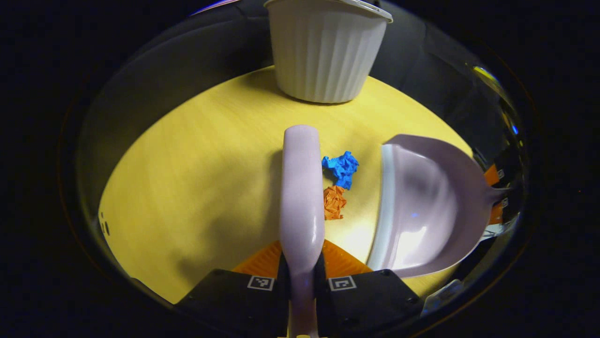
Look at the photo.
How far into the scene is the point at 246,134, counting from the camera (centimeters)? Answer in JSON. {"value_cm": 20.0}
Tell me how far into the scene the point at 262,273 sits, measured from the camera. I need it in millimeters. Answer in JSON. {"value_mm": 75}
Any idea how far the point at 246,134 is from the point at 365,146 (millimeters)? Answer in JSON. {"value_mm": 173}
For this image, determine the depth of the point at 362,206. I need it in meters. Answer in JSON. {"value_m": 0.164}
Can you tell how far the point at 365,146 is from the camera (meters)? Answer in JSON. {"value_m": 0.201}
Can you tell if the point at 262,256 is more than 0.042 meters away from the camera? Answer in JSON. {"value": true}
